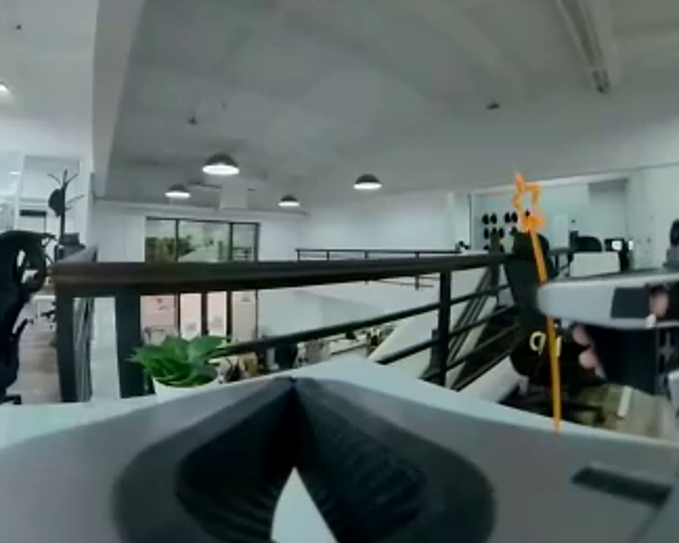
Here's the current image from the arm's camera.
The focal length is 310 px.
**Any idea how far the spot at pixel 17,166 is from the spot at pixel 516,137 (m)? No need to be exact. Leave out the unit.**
7.5

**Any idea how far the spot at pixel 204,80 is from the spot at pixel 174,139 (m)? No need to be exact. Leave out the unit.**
1.9

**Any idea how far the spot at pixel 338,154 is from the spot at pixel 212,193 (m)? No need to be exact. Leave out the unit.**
2.8

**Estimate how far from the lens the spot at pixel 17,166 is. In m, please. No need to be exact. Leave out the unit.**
2.7

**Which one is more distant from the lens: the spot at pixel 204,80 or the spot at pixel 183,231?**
spot at pixel 183,231

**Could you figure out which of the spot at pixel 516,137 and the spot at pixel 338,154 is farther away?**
spot at pixel 338,154

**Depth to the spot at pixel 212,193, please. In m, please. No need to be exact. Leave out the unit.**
5.6

